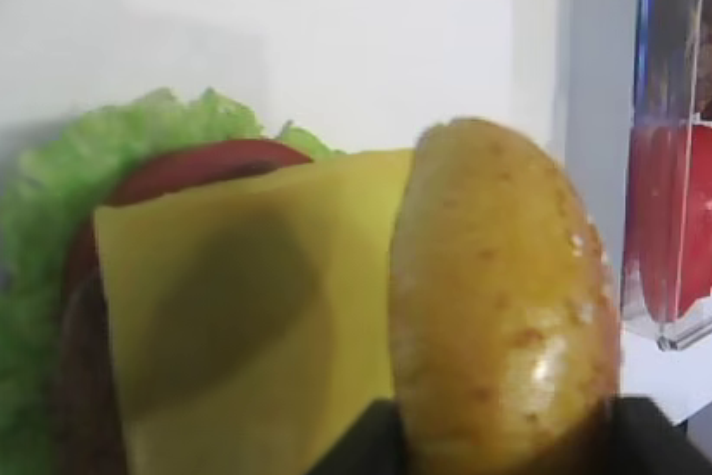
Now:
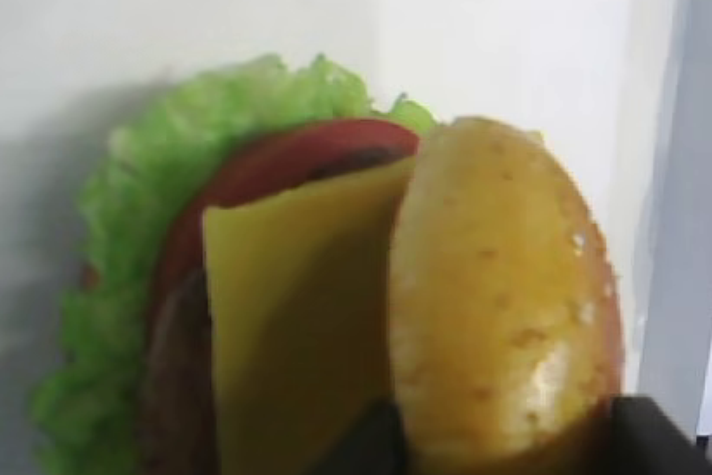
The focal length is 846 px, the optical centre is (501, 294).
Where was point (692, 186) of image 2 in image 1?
[588, 207]
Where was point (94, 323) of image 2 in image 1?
[10, 320]
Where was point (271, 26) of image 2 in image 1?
[169, 69]
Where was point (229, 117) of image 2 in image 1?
[128, 141]
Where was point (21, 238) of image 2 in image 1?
out of view
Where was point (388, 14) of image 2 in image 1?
[280, 57]
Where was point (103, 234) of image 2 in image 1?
[15, 242]
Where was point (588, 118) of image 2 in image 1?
hidden
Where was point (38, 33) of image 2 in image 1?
out of view
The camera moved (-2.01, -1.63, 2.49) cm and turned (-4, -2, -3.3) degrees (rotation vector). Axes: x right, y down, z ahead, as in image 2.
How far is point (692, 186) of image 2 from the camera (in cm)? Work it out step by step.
Match in image 1: (588, 207)
Lens distortion: small
Without the rotation = (588, 207) rotated by (4, 2, 3.3) degrees = (626, 152)
Shift in x = 626 - 692 = -66 px
Pixels from centre = 626 - 501 = 125 px
Depth = (focal length * move right - pixels from centre * move ahead) / shift = (846 * (-2.01) - 125 * 2.49) / (-66) = (-1700.46 - 311.25) / (-66) = -2011.71 / (-66) = 30.5 cm
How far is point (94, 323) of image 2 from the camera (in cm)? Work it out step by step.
Match in image 1: (10, 320)
Lens distortion: small
Without the rotation = (10, 320) rotated by (4, 2, 3.3) degrees = (49, 234)
Shift in y = 234 - 323 = -89 px
Pixels from centre = 234 - 294 = -60 px
Depth = (focal length * move down - pixels from centre * move ahead) / shift = (846 * (-1.63) - (-60) * 2.49) / (-89) = (-1378.98 - (-149.4)) / (-89) = -1229.58 / (-89) = 13.8 cm
